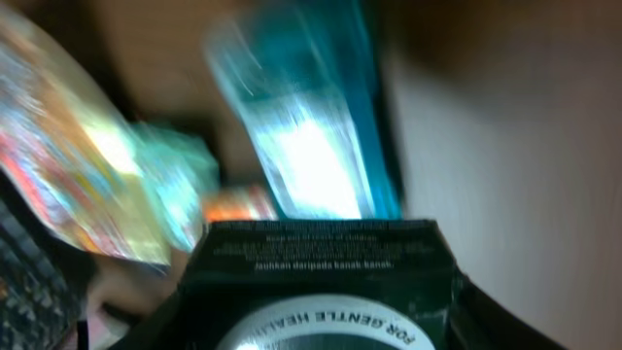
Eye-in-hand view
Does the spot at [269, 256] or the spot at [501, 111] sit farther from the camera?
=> The spot at [501, 111].
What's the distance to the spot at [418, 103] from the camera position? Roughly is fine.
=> 15 centimeters.
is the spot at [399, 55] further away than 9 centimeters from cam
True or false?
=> True.
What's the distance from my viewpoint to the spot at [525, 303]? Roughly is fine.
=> 19 centimeters.
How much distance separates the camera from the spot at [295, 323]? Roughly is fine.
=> 6 centimeters.
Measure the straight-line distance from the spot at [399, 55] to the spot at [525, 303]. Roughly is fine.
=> 17 centimeters.
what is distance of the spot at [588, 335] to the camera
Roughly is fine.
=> 18 centimeters.
